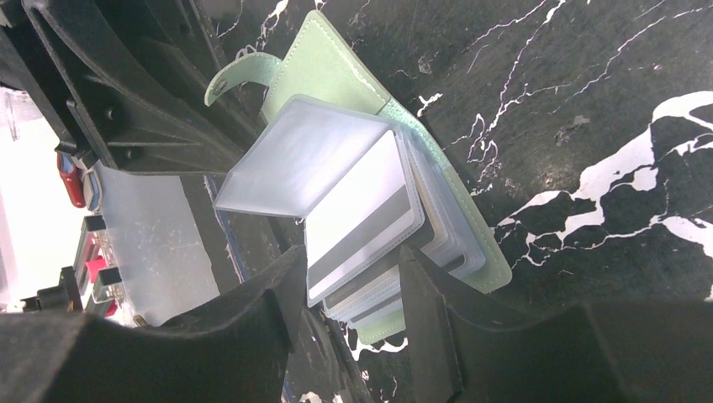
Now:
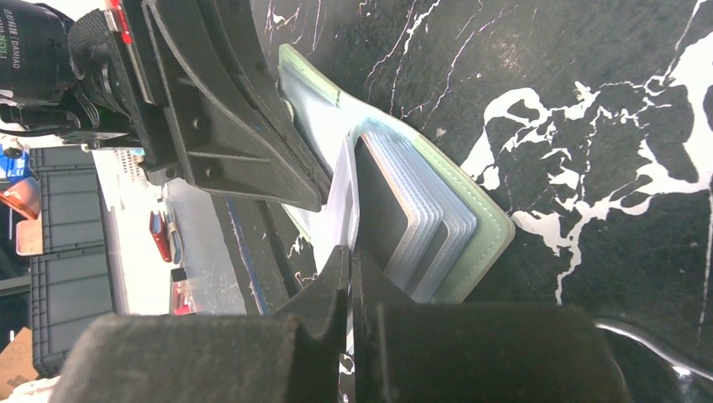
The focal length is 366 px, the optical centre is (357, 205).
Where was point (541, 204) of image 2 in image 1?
[710, 214]
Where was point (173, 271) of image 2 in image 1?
[88, 219]
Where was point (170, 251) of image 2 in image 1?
[84, 195]
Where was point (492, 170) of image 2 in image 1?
[648, 171]
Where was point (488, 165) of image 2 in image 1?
[643, 165]
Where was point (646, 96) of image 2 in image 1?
out of view
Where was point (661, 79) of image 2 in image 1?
out of view
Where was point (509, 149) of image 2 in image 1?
[681, 153]
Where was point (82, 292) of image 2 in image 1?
out of view
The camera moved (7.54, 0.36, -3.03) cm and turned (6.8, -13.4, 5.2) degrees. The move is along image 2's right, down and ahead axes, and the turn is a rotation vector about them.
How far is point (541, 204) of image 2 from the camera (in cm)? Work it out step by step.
In image 1: (710, 214)
Lens distortion: small
With the camera's turn undone = (710, 214) rotated by (-6.8, 13.4, -5.2) degrees = (933, 220)
Parallax in x = 933 - 541 = 392 px
Pixels from centre = 933 - 357 = 576 px
Depth = (focal length * move right - pixels from centre * move ahead) / parallax = (366 * 7.54 - 576 * (-3.03)) / 392 = (2759.64 - (-1745.28)) / 392 = 4504.92 / 392 = 11.5 cm
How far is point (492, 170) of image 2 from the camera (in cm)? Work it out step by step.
In image 1: (648, 171)
Lens distortion: small
With the camera's turn undone = (648, 171) rotated by (-6.8, 13.4, -5.2) degrees = (815, 174)
Parallax in x = 815 - 492 = 323 px
Pixels from centre = 815 - 357 = 458 px
Depth = (focal length * move right - pixels from centre * move ahead) / parallax = (366 * 7.54 - 458 * (-3.03)) / 323 = (2759.64 - (-1387.74)) / 323 = 4147.38 / 323 = 12.8 cm
